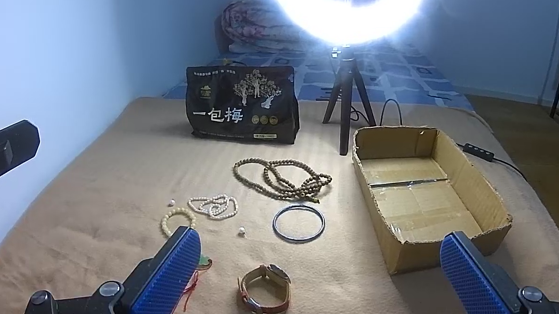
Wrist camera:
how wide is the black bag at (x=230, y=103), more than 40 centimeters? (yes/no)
no
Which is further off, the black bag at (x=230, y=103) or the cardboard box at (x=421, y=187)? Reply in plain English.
For the black bag at (x=230, y=103) versus the cardboard box at (x=421, y=187), the deeper object is the black bag.
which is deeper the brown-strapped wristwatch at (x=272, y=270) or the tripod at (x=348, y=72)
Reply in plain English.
Of the brown-strapped wristwatch at (x=272, y=270) and the tripod at (x=348, y=72), the more distant from the viewpoint is the tripod.
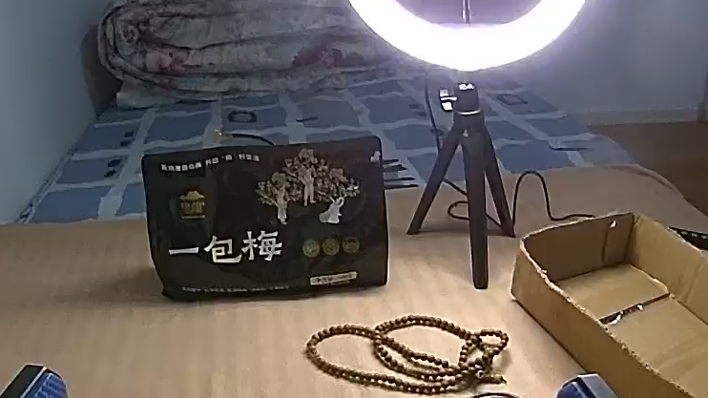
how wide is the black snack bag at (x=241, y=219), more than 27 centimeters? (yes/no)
no
